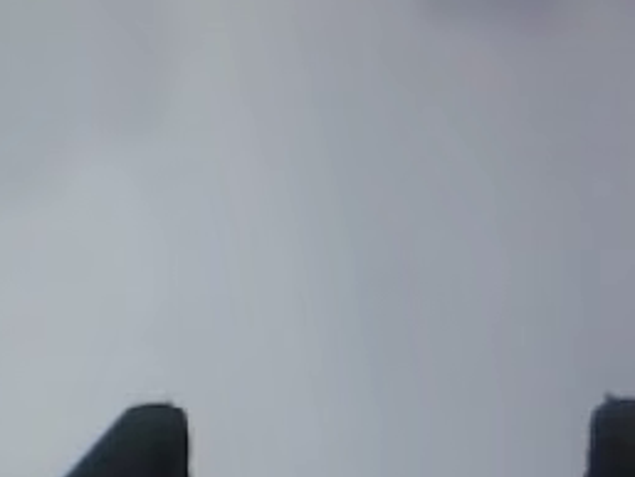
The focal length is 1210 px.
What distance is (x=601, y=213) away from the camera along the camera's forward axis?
231 millimetres

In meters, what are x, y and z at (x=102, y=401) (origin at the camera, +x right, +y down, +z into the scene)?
(-0.042, 0.032, 0.242)

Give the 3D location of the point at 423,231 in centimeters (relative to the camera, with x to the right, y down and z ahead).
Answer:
(2.0, -0.1, 23.3)

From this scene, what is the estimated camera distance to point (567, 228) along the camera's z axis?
9.14 inches

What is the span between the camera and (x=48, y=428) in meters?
0.24

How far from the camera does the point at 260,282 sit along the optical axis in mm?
236

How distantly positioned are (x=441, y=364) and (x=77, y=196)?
3.04 inches

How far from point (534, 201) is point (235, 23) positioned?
0.216 feet

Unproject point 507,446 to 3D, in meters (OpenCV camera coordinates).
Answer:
(0.038, 0.041, 0.243)

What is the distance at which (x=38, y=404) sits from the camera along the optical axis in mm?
242

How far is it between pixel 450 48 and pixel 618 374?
0.07 metres

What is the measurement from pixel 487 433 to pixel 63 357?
85 millimetres

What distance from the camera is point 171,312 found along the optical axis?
0.24 meters

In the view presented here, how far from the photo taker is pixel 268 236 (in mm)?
233

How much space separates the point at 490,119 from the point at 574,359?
2.00 inches

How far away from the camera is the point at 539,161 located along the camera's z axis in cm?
22.9

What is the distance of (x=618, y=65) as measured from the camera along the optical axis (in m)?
0.22

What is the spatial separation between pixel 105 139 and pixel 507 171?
0.08m
